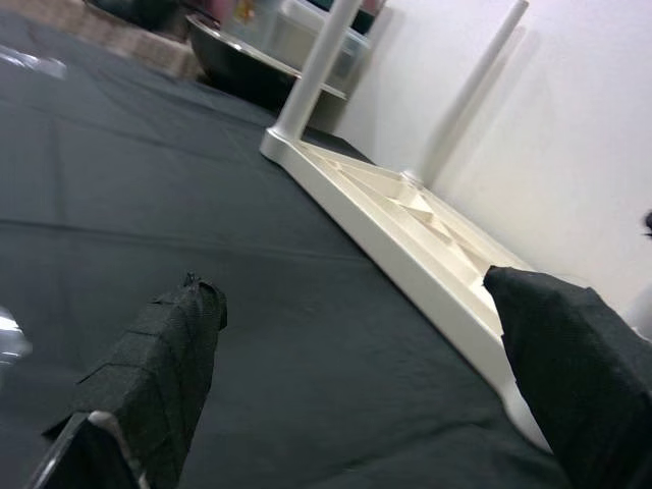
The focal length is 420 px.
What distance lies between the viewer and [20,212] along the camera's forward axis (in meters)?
0.27

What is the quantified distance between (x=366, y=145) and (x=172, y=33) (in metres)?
0.59

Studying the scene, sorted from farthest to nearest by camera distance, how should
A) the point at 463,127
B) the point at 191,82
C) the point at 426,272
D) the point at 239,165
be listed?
the point at 463,127 → the point at 191,82 → the point at 239,165 → the point at 426,272

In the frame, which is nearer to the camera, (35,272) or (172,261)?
(35,272)

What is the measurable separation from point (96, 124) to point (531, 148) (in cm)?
71.1

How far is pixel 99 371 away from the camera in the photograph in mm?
64

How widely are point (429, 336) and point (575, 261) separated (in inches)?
16.82

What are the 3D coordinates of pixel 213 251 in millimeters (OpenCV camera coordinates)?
(-99, 4, 347)

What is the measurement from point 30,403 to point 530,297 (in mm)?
204

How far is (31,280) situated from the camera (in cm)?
23.0

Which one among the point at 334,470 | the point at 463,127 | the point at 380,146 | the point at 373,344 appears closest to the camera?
the point at 334,470

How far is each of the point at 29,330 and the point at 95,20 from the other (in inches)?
40.69

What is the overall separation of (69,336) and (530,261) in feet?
2.40

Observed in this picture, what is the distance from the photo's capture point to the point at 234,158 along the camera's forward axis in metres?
0.56

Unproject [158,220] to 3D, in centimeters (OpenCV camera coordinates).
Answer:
(-14.4, -2.1, 34.3)

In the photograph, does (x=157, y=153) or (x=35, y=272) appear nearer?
(x=35, y=272)

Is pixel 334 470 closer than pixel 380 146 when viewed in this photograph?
Yes

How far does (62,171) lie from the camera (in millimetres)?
331

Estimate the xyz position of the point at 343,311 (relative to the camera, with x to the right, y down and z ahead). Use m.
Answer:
(0.011, 0.059, 0.374)

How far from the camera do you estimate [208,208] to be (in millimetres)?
405

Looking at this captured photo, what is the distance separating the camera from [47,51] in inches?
21.34

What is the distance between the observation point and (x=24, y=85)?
424 millimetres

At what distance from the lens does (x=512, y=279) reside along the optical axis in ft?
0.32
